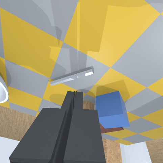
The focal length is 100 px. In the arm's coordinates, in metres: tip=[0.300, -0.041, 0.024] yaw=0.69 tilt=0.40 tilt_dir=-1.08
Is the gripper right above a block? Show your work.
Block: at (111, 110)
Spot straight below the gripper: (79, 81)
Error right in the picture ~ 0.044 m
Error up in the picture ~ -0.018 m
Picture right, in the arm's axes = (cos(yaw), sin(yaw)) = (cos(0.69), sin(0.69)) = (0.771, 0.637)
Picture up, in the arm's axes = (-sin(yaw), cos(yaw)) = (-0.637, 0.771)
Move = error right * picture right + error up * picture up = 0.044 * (0.771, 0.637) + (-0.018) * (-0.637, 0.771) = (0.045, 0.014) m
New position = tip + move = (0.300, -0.041) + (0.045, 0.014) = (0.345, -0.027) m
Length of the move = sqrt(0.045**2 + 0.014**2) = 0.047 m
Lined up (within 0.02 m)? 0.047 >= 0.02, so no
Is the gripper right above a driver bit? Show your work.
Driver bit: at (72, 77)
Spot straight below the gripper: (79, 81)
Error right in the picture ~ -0.007 m
Error up in the picture ~ 0.011 m
Picture right, in the arm's axes = (cos(yaw), sin(yaw)) = (cos(0.69), sin(0.69)) = (0.771, 0.637)
Picture up, in the arm's axes = (-sin(yaw), cos(yaw)) = (-0.637, 0.771)
Move = error right * picture right + error up * picture up = -0.007 * (0.771, 0.637) + 0.011 * (-0.637, 0.771) = (-0.012, 0.004) m
New position = tip + move = (0.300, -0.041) + (-0.012, 0.004) = (0.288, -0.037) m
Length of the move = sqrt((-0.012)**2 + 0.004**2) = 0.013 m
Lined up (within 0.02 m)? 0.013 < 0.02, so yes
